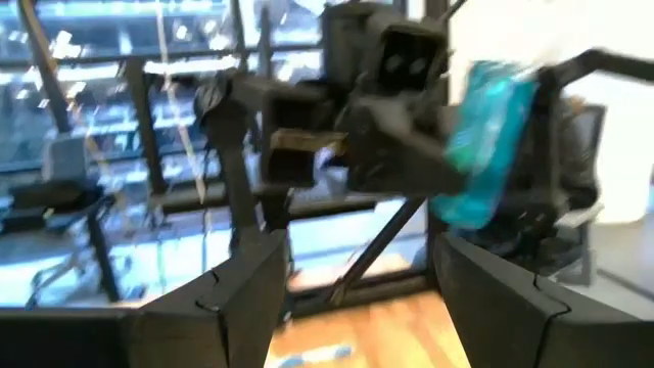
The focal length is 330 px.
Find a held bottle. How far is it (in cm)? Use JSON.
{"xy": [485, 143], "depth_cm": 13.6}
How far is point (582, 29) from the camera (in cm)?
252.3
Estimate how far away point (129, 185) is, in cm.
278.5
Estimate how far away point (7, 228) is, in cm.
149.2
